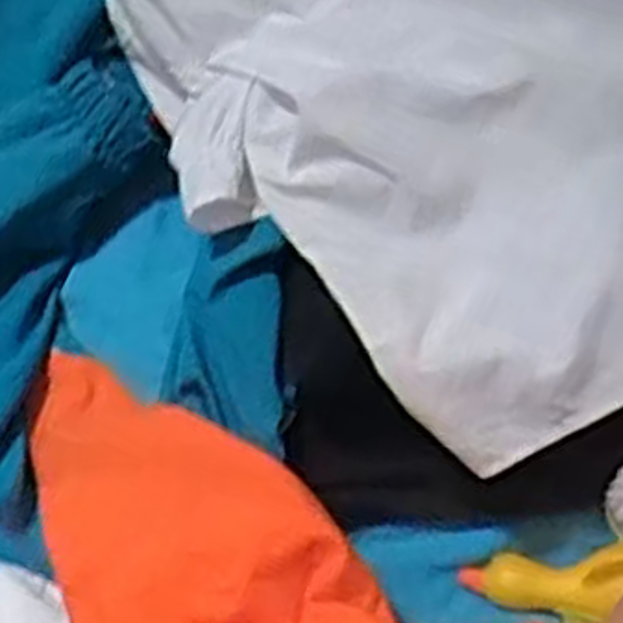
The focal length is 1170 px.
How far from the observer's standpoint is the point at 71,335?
2.482ft

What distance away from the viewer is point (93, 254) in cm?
79.0

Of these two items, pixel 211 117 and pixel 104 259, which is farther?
pixel 104 259

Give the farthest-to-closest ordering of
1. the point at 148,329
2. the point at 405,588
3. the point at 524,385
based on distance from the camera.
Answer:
the point at 148,329 → the point at 405,588 → the point at 524,385

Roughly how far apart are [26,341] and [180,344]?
111 millimetres

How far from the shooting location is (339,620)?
59.8cm

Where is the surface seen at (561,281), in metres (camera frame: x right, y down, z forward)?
(0.132, -0.016, 0.615)

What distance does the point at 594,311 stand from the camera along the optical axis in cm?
61.4

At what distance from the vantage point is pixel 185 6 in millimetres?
704

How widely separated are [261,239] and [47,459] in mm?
184

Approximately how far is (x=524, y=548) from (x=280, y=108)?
282 millimetres

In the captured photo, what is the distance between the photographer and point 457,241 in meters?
0.620

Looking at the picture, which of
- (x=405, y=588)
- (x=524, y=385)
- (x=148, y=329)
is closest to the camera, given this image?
(x=524, y=385)

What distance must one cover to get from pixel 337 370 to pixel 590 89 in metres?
0.217

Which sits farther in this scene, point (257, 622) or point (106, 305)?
point (106, 305)

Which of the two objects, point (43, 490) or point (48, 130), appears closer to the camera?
point (43, 490)

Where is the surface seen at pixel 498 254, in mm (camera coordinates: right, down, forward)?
(99, -30, 618)

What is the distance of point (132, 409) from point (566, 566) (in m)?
0.263

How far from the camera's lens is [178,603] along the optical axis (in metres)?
0.614

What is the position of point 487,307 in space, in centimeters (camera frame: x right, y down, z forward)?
(9.2, -0.2, 60.7)

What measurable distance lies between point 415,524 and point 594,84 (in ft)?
0.886

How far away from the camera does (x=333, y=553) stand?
1.992 ft

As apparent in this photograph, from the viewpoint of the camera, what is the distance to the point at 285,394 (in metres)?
0.624
